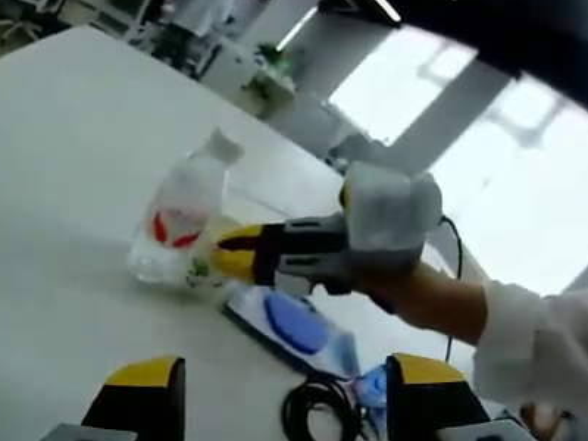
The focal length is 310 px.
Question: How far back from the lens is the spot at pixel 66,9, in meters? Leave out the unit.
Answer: 2.273

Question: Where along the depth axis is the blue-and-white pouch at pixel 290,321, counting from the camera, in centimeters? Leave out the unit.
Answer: 40.2

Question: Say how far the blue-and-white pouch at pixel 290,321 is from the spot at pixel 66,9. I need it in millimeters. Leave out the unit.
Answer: 4150

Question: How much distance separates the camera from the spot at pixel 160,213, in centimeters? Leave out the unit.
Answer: 25.3

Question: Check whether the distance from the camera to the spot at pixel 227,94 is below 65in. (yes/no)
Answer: no

